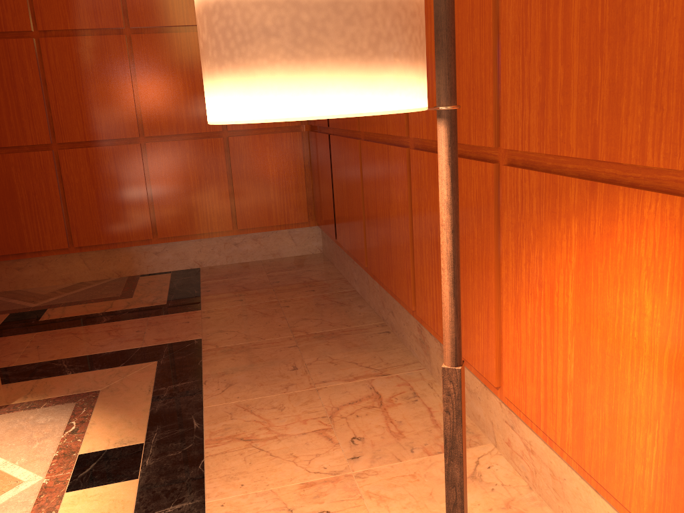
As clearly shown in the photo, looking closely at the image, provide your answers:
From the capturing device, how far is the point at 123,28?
4381 millimetres

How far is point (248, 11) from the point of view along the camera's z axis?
658 mm

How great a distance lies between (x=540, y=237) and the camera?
1.61 m

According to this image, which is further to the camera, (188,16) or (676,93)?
(188,16)

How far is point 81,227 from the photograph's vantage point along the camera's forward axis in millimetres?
4563

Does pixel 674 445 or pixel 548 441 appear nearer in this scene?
pixel 674 445

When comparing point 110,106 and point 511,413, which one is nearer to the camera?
point 511,413

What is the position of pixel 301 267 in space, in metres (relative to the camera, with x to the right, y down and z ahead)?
(-0.32, 0.27, 4.69)

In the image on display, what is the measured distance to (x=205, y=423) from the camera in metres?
2.45

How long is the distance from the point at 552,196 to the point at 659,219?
0.37 metres

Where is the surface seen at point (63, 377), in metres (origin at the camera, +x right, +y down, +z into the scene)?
(-1.39, 0.73, 2.97)

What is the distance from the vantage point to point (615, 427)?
4.54 feet

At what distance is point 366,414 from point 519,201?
1187 mm

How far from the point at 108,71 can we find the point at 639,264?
4.13m

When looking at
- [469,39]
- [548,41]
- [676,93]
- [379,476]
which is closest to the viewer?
[676,93]

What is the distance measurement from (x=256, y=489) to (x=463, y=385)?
1.30m

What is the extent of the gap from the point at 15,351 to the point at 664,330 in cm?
334

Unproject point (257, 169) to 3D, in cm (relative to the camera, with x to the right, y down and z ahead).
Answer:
(-68, -51, 479)

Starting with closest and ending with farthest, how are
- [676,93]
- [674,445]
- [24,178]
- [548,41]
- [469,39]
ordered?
[676,93] → [674,445] → [548,41] → [469,39] → [24,178]

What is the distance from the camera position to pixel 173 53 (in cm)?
447

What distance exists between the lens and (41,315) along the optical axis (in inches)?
155

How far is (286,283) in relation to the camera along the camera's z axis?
169 inches

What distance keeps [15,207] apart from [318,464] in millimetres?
3455
